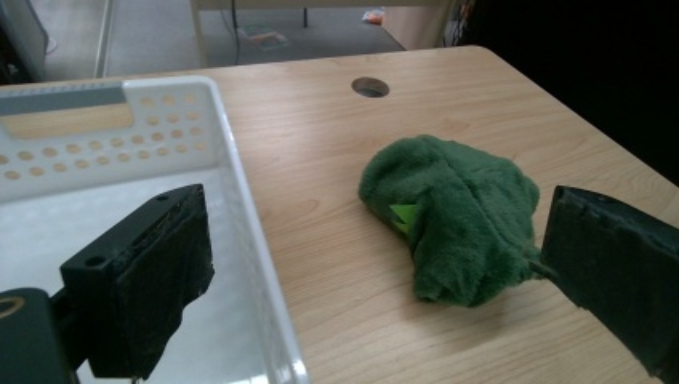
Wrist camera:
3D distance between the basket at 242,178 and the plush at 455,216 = 13.6 centimetres
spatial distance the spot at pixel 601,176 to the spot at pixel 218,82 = 45.0 centimetres
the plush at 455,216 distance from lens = 22.6 centimetres
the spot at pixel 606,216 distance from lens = 7.1 centimetres
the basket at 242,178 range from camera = 20.4 centimetres
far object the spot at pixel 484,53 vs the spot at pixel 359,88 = The spot at pixel 484,53
